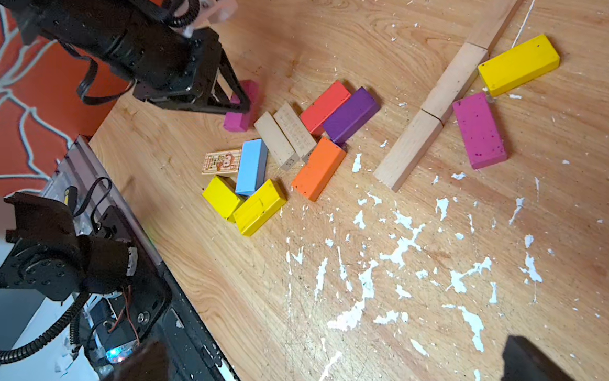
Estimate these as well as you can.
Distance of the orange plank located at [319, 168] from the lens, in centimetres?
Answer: Roughly 37.0 cm from the viewpoint.
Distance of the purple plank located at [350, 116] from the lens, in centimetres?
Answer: Roughly 36.6 cm from the viewpoint.
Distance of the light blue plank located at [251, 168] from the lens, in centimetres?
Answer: Roughly 41.7 cm from the viewpoint.
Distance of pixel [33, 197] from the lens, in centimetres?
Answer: Roughly 40.2 cm from the viewpoint.
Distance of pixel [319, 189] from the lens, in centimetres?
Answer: Roughly 37.0 cm from the viewpoint.
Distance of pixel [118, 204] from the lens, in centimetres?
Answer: Roughly 55.7 cm from the viewpoint.
